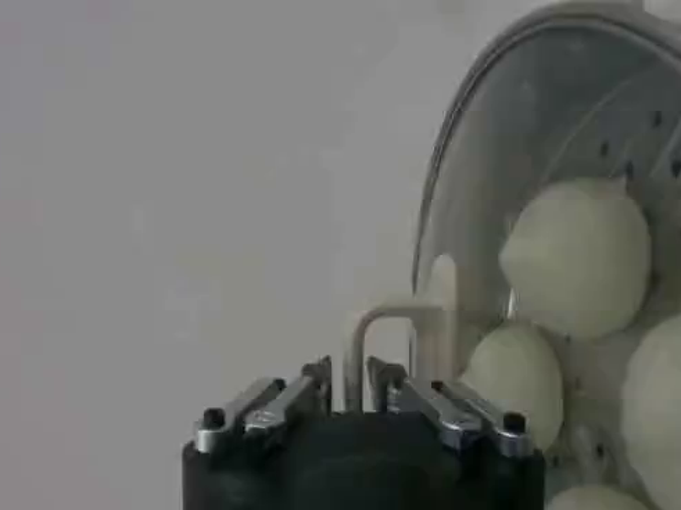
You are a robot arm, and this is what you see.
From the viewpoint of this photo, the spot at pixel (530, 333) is 0.281 m away.
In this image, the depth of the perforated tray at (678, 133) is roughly 0.186 m.
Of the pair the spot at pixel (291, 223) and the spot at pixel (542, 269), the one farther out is the spot at pixel (291, 223).
